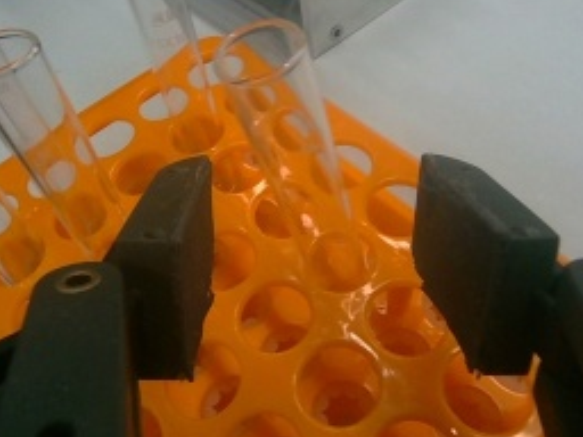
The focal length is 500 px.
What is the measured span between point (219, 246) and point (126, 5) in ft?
0.746

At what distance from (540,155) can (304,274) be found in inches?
4.93

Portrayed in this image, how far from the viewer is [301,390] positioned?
115 mm

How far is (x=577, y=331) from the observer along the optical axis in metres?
0.067

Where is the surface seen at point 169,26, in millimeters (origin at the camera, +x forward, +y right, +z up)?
(134, -34, 53)

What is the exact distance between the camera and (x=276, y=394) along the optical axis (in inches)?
4.48

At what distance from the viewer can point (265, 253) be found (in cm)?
13.2

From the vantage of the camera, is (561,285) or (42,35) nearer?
(561,285)

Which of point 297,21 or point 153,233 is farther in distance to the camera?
point 297,21

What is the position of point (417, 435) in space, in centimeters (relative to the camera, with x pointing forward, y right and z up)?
(10.8, 2.7, -4.6)

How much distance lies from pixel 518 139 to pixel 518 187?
2.5cm

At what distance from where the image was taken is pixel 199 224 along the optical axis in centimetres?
8.9

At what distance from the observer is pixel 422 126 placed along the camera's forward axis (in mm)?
215

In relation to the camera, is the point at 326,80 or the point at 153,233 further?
the point at 326,80

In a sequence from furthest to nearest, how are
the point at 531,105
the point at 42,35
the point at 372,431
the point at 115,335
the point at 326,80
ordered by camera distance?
the point at 42,35
the point at 326,80
the point at 531,105
the point at 372,431
the point at 115,335

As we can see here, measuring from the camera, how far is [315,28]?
23.5cm

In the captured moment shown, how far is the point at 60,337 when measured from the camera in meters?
0.061

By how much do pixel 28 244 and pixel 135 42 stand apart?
170mm

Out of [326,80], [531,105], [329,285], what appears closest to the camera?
[329,285]

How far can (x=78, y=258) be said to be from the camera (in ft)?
0.459

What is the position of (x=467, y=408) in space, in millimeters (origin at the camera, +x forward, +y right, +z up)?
(113, 39, -43)

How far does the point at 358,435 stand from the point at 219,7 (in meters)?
0.252

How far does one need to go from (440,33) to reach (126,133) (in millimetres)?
165
